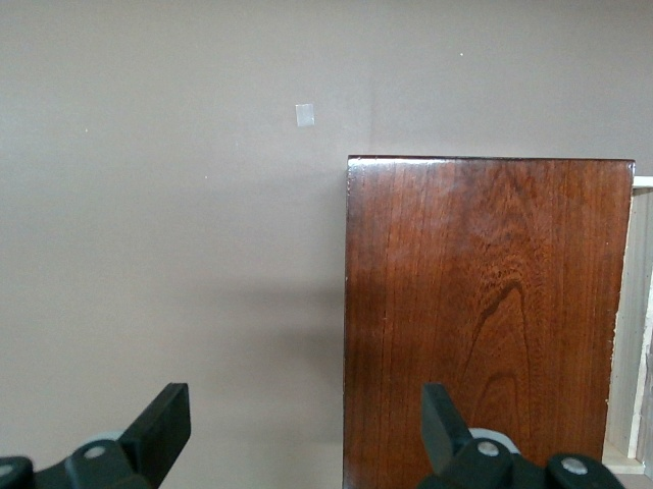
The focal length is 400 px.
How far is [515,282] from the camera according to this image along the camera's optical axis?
0.366 m

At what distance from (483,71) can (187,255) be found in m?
0.493

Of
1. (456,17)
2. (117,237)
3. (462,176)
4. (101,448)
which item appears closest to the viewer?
(101,448)

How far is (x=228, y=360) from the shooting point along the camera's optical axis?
60.1 centimetres

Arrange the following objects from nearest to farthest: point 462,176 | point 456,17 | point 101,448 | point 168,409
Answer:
point 101,448, point 168,409, point 462,176, point 456,17

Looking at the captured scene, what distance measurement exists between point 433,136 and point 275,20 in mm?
268

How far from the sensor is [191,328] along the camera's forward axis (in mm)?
596

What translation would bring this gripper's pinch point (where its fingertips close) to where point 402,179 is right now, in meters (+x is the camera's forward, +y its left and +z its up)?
(0.192, -0.076, 0.125)

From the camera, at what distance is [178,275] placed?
587mm

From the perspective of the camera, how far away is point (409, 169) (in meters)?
0.355

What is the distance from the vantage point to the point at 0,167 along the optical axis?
22.53 inches

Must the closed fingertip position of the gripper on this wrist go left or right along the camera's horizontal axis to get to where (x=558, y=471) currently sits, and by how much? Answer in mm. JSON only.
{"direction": "right", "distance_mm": 66}

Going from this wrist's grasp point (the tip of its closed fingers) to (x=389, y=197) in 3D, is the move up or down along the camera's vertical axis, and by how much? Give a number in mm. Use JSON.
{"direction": "up", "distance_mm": 109}

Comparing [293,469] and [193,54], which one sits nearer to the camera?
[193,54]

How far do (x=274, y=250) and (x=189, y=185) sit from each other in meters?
0.154

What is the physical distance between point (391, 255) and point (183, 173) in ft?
1.164

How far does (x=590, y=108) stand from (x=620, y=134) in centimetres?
5.7

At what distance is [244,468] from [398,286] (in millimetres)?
452

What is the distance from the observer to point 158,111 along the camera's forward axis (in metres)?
0.557

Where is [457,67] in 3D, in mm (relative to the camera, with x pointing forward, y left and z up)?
(540, -176, 250)

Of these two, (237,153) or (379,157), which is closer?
(379,157)

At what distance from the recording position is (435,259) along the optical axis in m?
0.365

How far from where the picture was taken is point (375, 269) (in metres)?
0.367

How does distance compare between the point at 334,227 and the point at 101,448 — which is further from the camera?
the point at 334,227

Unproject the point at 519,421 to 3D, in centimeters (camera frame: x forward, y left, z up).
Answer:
(38.4, -18.6, -16.9)

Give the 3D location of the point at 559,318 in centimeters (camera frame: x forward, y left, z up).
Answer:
(36.9, -21.6, -6.5)

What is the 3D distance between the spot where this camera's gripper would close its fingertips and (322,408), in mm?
481
